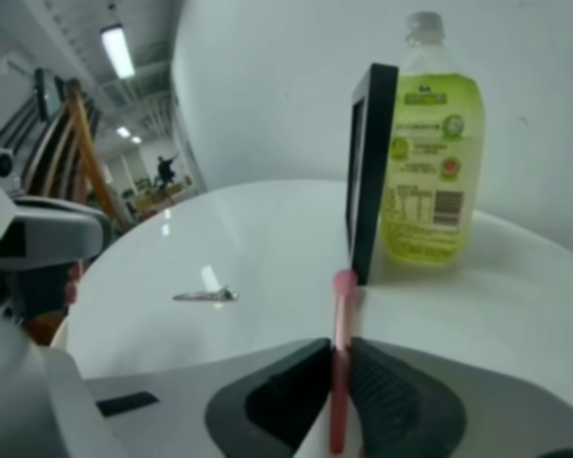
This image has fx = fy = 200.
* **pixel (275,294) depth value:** 17.9 centimetres
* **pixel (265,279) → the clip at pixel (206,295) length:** 6.6 centimetres
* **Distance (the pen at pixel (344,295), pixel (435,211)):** 9.0 centimetres
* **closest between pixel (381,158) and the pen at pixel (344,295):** Pixel (381,158)
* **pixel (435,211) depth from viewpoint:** 11.4 centimetres
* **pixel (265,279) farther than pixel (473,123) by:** 12.3 centimetres
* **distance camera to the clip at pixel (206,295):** 20.6 centimetres
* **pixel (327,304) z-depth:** 15.0 centimetres
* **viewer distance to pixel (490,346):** 6.9 centimetres
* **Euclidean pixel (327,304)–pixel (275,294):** 5.0 centimetres
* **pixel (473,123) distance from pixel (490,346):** 14.3 centimetres
